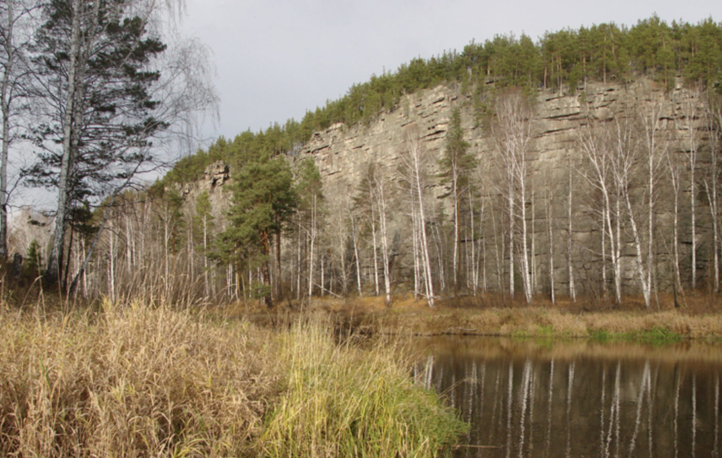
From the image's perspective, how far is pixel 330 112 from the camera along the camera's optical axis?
6297cm

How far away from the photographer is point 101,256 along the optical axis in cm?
1611

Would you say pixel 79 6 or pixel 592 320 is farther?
pixel 592 320

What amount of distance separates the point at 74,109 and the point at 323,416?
10200mm

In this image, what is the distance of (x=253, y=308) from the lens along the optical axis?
29.3 m

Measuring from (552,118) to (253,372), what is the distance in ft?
137

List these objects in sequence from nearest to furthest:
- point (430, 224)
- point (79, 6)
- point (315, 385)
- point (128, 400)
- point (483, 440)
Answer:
point (128, 400), point (315, 385), point (483, 440), point (79, 6), point (430, 224)

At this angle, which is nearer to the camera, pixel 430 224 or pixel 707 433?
pixel 707 433

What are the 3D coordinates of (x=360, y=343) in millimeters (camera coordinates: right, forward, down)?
(-16, 9953, 2577)

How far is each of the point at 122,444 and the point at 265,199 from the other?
27.6 metres

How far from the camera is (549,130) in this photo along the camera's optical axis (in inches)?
1574

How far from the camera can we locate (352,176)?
174 feet

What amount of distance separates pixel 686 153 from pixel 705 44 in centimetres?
1922

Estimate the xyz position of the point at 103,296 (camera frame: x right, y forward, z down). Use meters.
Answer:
(-3.19, 5.50, 0.84)

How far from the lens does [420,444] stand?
4.78 meters

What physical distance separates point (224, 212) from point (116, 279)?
28.0m

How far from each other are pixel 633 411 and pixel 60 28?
50.0 ft

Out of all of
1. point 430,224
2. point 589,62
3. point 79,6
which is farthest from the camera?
point 589,62

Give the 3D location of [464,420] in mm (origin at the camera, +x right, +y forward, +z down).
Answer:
(1806, 7734, 3337)

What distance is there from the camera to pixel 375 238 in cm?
3769

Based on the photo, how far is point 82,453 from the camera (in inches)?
135

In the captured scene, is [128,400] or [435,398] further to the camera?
[435,398]

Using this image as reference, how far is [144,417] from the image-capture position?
3395 millimetres
